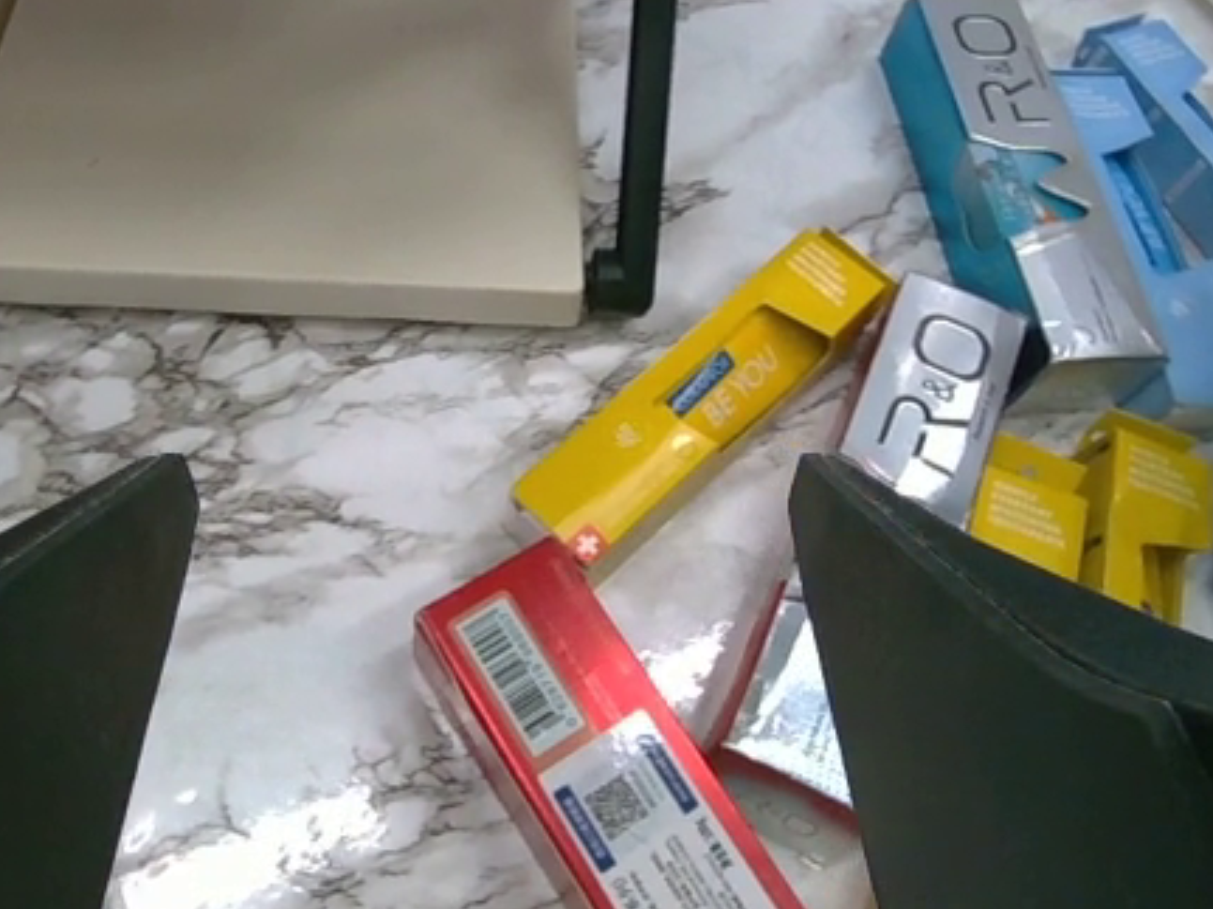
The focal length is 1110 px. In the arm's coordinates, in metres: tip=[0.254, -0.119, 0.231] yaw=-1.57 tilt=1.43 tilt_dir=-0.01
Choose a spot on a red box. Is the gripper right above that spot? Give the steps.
Red box: pixel (634, 809)
Where the gripper would land: (445, 784)
Error right in the picture ≈ 0.050 m
Error up in the picture ≈ -0.013 m
Picture right, in the arm's axes = (cos(yaw), sin(yaw)) = (cos(-1.57), sin(-1.57)) = (0.001, -1.000)
Picture up, in the arm's axes = (-sin(yaw), cos(yaw)) = (1.000, 0.001)
Move = error right * picture right + error up * picture up = 0.050 * (0.001, -1.000) + (-0.013) * (1.000, 0.001) = (-0.013, -0.050) m
Goal = tip + move = (0.254, -0.119) + (-0.013, -0.050) = (0.241, -0.169) m
Distance to move = sqrt((-0.013)^2 + (-0.050)^2) = 0.052 m
Lined up (within 0.02 m)? 0.052 >= 0.02, so no
